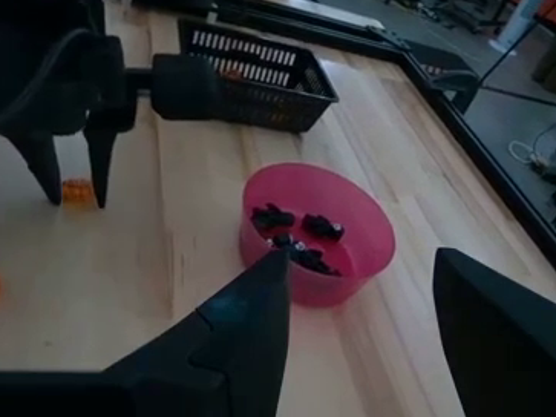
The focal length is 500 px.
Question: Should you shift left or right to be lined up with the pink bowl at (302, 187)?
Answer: Left

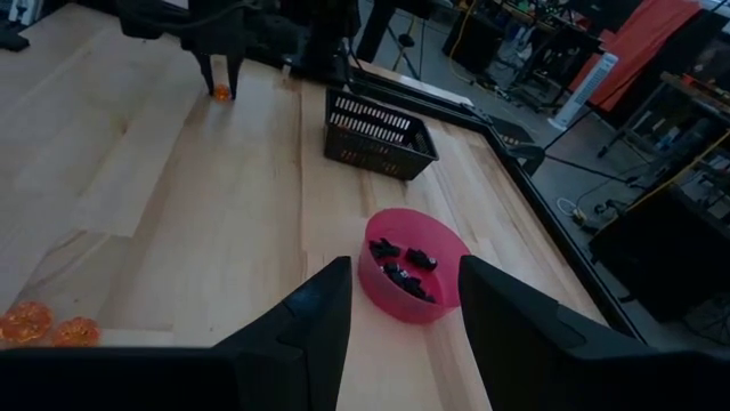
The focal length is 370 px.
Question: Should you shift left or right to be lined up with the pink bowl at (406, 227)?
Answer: Right

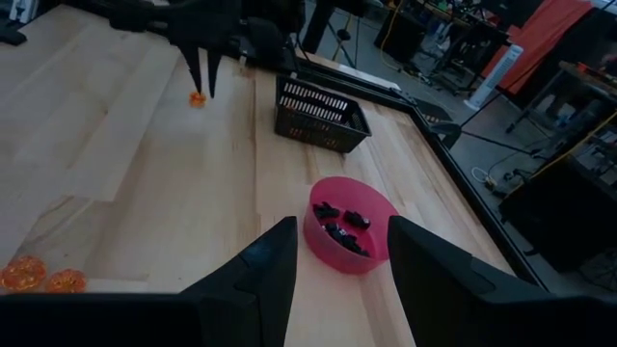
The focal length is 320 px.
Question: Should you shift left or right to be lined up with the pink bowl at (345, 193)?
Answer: Right

